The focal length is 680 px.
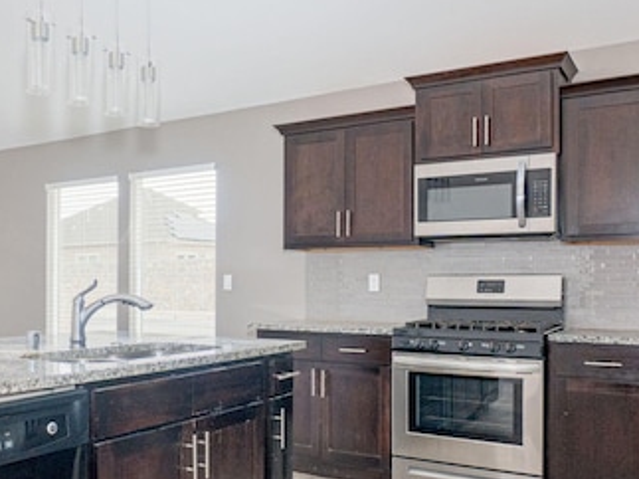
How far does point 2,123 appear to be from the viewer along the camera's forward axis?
6.10m

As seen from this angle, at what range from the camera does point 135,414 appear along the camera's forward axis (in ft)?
6.90

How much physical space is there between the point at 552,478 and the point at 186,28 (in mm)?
3511

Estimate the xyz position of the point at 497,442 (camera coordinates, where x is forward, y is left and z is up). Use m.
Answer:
(3.60, -0.94, -1.08)

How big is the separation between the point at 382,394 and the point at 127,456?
2.21 m

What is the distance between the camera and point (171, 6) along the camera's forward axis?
4.34m

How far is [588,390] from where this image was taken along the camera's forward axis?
139 inches

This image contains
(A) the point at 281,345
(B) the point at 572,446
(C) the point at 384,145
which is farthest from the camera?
(C) the point at 384,145

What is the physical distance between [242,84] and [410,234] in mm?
1747

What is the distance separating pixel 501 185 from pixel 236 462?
2.25m

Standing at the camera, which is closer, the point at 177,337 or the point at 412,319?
the point at 177,337

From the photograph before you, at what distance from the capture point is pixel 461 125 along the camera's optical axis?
160 inches

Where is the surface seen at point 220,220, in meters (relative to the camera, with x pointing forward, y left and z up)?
(5.28, 0.78, 0.14)

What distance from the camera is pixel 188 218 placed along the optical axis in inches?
215

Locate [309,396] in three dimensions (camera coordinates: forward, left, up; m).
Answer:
(4.23, 0.07, -1.00)

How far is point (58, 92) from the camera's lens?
5084mm

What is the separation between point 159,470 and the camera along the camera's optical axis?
218 centimetres

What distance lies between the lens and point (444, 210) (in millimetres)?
4101

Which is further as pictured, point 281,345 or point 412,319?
point 412,319

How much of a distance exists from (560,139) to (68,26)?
320cm

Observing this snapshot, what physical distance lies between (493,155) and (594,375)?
1311mm

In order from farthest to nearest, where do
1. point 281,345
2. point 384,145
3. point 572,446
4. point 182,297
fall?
1. point 182,297
2. point 384,145
3. point 572,446
4. point 281,345

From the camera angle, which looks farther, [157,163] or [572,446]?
[157,163]
